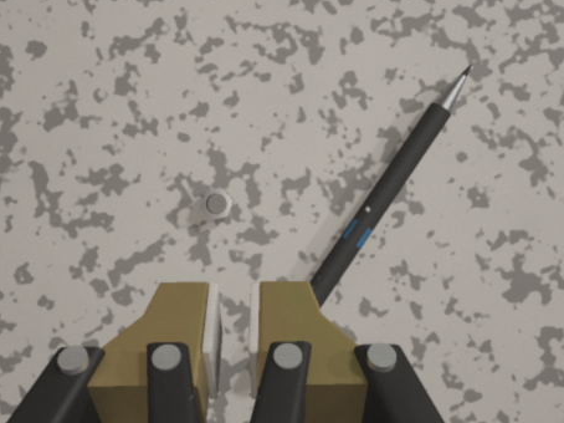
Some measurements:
(1) Tell me: pixel (x=113, y=407) or the nut located at (x=206, y=199), which is nearer the camera?
1. the nut located at (x=206, y=199)
2. pixel (x=113, y=407)
Solution: 2.
(2) How far is the pen located at (x=385, y=190) from me, looking through this camera?
1. 7.3 in
2. 12.4 in
Solution: 1.
(3) Taking depth into account, what's the distance between the nut located at (x=206, y=199) and pixel (x=466, y=246)?
1. 3.5 in
2. 1.7 in
3. 14.7 in
4. 7.2 in
Solution: 1.
